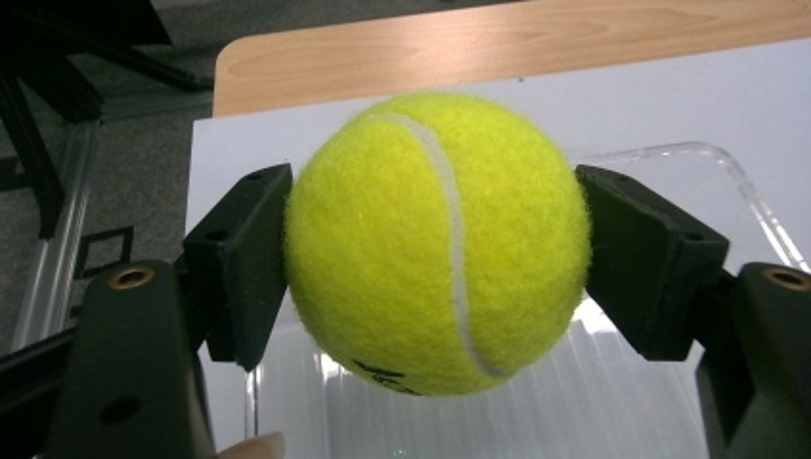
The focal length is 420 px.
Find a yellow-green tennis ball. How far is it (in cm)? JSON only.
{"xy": [437, 251], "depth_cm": 7.6}
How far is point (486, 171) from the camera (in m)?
0.078
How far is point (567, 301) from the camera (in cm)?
8.8
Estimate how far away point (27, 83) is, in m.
1.047
